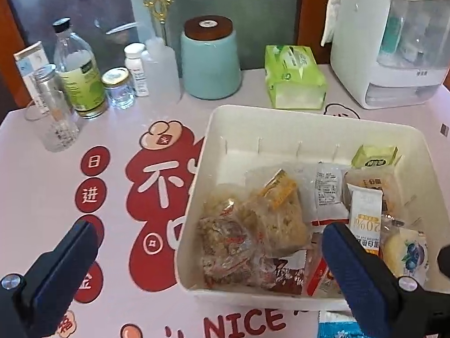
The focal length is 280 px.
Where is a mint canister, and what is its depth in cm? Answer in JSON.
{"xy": [209, 46], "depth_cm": 44.4}
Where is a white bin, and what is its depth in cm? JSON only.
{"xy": [244, 138], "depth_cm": 41.2}
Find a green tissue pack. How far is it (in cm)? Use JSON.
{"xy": [294, 79], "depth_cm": 45.3}
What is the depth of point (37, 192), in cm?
40.7
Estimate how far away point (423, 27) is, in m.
0.358
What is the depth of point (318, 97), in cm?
46.9
